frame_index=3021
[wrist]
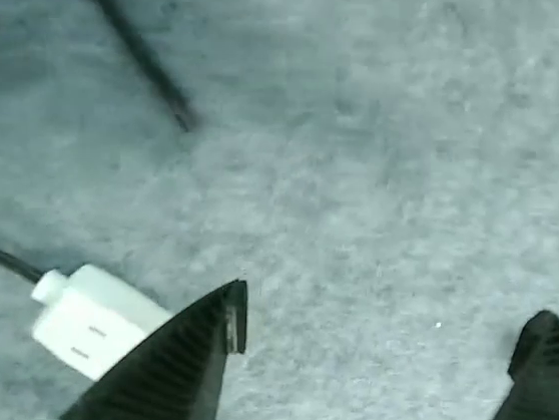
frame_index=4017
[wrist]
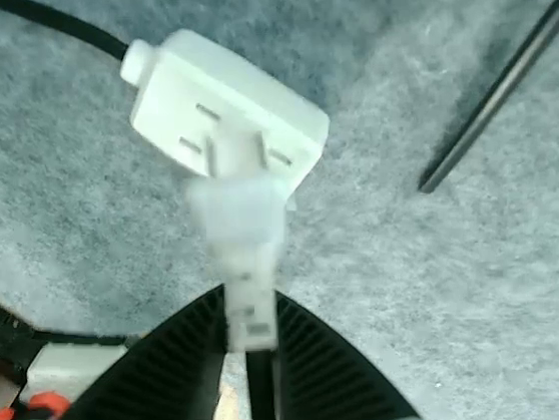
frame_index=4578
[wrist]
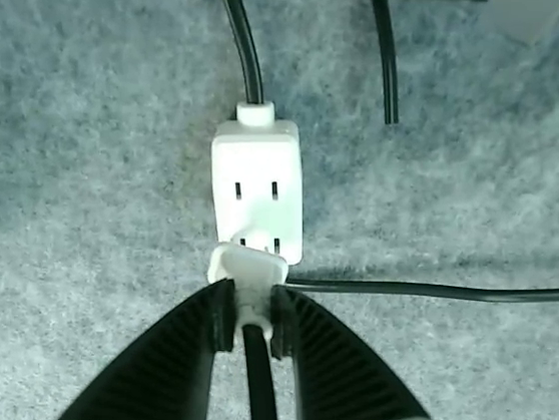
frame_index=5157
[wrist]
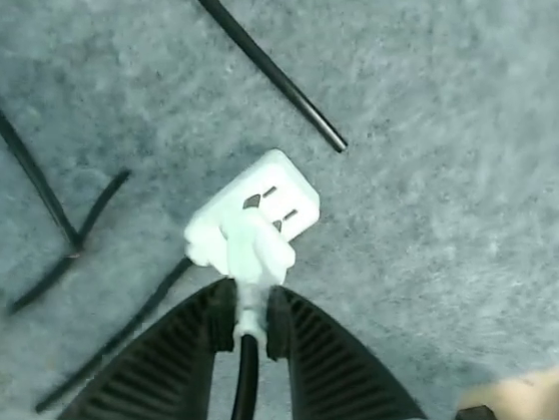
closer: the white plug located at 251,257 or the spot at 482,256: The white plug located at 251,257
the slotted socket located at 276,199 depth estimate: 16.6 cm
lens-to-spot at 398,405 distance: 8.3 cm
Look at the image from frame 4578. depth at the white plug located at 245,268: 13.8 cm
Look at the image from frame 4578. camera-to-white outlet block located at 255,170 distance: 14.4 cm
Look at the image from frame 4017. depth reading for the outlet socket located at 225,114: 11.5 cm
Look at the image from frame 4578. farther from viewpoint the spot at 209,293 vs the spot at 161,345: The spot at 209,293
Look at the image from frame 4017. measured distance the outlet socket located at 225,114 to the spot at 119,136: 5.2 cm
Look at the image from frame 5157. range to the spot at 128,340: 21.7 cm
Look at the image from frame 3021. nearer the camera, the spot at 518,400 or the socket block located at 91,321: The spot at 518,400
